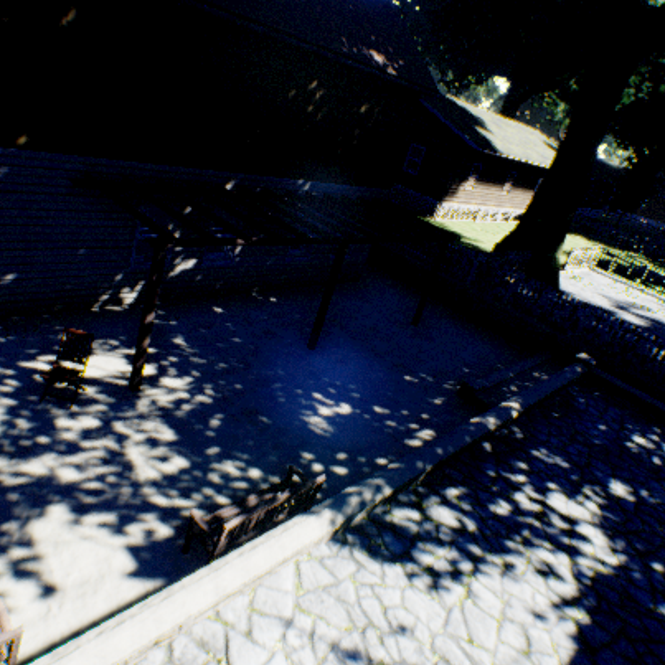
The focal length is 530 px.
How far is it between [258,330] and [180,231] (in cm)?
313

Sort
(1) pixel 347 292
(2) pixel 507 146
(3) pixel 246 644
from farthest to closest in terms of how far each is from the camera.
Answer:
(2) pixel 507 146, (1) pixel 347 292, (3) pixel 246 644

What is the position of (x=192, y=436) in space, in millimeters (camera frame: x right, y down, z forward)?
(-2433, 1738, 9313)

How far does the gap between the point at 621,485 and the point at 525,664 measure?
509 centimetres

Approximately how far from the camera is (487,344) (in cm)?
1743

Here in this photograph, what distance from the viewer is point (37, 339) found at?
10412 millimetres

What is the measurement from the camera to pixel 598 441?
1139 centimetres

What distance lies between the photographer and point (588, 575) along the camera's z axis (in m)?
7.75

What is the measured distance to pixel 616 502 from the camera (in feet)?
31.4

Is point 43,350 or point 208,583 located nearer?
point 208,583

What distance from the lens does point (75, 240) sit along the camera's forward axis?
35.7 ft

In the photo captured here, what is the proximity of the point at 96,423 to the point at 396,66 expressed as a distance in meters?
12.8

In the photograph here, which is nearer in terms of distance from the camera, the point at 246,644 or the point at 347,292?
the point at 246,644

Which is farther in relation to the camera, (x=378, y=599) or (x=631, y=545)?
(x=631, y=545)

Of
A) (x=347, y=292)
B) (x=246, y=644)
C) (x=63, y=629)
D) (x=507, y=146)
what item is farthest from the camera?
(x=507, y=146)

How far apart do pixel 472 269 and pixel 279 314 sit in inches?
308

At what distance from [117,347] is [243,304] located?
4290 millimetres

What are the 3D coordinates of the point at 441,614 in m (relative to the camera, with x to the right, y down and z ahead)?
(1.24, 3.18, 6.43)

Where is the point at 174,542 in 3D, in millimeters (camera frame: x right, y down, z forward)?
(-2139, 2768, 7389)

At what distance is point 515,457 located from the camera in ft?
32.4

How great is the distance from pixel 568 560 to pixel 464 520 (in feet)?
5.00

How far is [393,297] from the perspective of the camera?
1878 cm

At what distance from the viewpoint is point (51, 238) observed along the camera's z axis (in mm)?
10522
